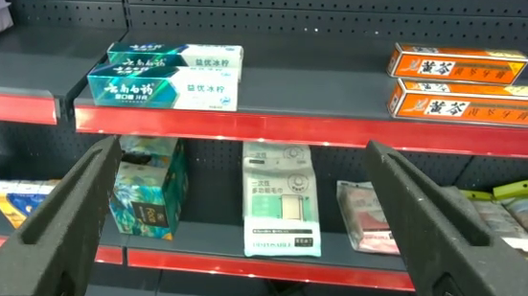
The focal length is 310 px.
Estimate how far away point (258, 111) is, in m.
0.44
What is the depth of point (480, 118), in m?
0.42
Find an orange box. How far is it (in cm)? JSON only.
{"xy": [465, 102], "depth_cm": 41.1}
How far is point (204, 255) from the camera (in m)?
0.70
